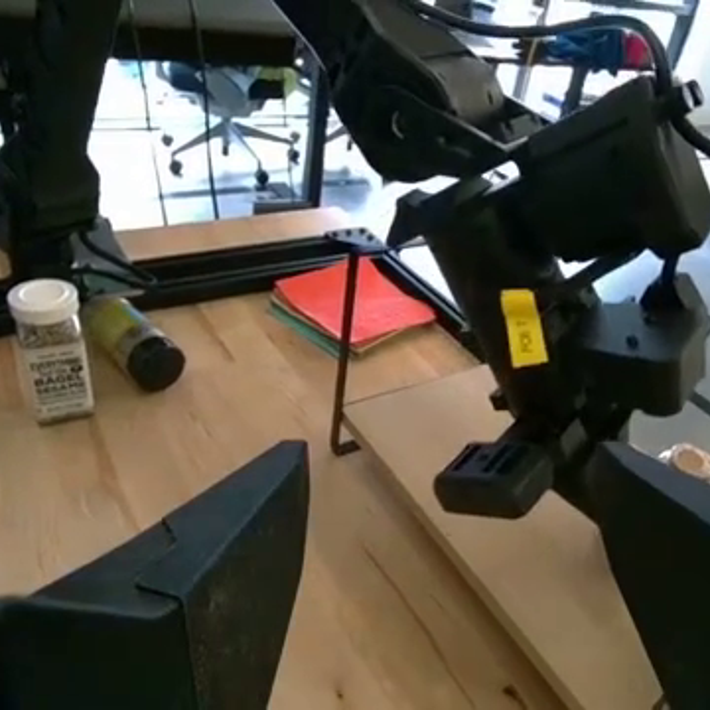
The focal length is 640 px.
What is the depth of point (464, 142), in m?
0.286
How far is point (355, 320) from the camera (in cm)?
65.7
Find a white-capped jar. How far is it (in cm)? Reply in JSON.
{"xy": [42, 302], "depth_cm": 44.8}
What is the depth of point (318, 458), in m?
0.514
